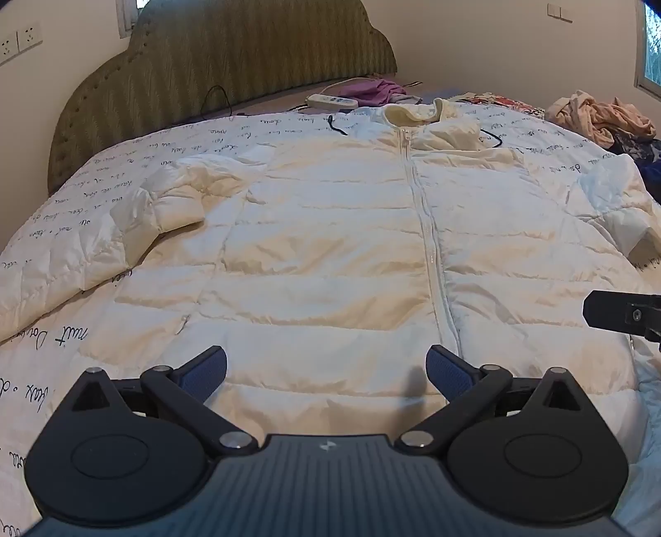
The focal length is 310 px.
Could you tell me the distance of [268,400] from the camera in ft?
0.535

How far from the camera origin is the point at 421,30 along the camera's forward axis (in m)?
1.551

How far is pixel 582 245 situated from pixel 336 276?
0.890 feet

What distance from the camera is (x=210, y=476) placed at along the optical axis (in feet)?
0.156

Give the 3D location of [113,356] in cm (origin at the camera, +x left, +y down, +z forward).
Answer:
(16.4, 6.4, 19.1)

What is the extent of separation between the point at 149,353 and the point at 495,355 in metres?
0.237

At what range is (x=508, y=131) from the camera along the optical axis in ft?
1.784

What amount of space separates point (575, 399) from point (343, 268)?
7.60 inches

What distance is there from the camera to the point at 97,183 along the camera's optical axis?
18.44 inches

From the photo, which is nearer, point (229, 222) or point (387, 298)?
point (387, 298)

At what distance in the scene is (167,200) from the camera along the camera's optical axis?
0.908 ft

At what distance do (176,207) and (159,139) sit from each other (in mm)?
486

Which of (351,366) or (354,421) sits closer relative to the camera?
(354,421)

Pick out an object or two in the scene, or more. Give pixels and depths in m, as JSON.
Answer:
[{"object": "purple cloth", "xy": [376, 91], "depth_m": 0.917}, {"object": "white power strip", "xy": [330, 101], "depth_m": 0.891}]

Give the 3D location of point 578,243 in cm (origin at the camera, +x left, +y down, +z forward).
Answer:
(-27.1, -3.3, 25.0)

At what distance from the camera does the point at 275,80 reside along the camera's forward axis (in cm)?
115.4

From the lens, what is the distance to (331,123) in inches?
23.52

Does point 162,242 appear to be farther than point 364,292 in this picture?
Yes
